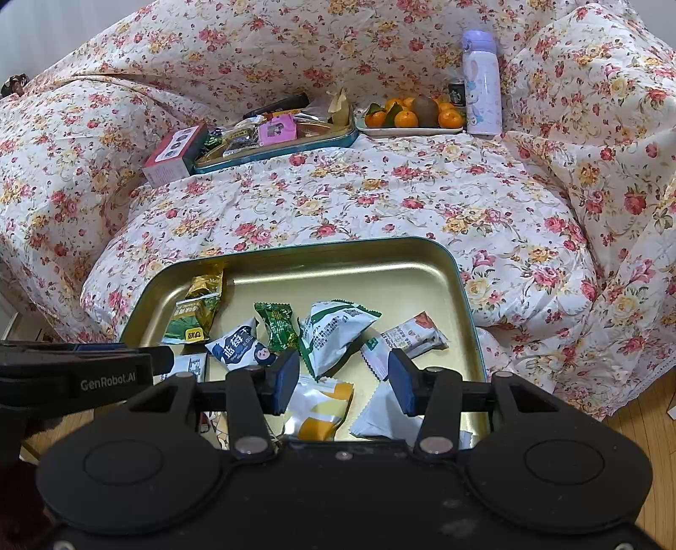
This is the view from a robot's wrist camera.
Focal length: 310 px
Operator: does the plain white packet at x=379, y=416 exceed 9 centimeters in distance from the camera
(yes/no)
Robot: Yes
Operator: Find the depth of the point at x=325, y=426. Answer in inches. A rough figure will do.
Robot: Approx. 8 inches
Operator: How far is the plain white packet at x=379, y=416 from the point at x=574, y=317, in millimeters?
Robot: Approx. 205 millimeters
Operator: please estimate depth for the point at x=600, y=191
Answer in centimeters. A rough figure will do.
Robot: Approx. 24 centimeters
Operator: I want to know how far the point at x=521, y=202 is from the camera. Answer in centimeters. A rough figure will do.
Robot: Approx. 33 centimeters
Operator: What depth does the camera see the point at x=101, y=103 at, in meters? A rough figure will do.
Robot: Approx. 0.43 meters
